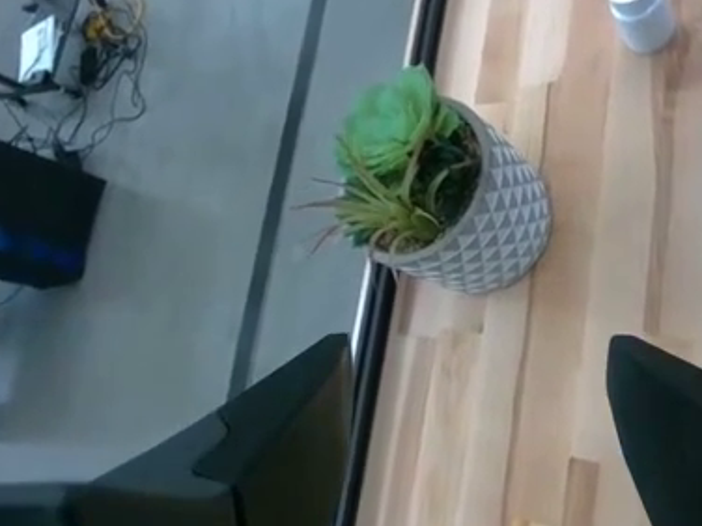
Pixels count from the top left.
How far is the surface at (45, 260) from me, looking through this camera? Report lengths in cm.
about 250.7 cm

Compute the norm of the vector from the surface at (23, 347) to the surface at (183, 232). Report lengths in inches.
about 40.7 in

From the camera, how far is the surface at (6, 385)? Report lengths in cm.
about 276.9 cm

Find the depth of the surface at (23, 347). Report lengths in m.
about 2.765 m

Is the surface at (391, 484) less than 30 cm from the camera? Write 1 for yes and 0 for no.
0

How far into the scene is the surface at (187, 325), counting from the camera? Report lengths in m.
about 2.146 m

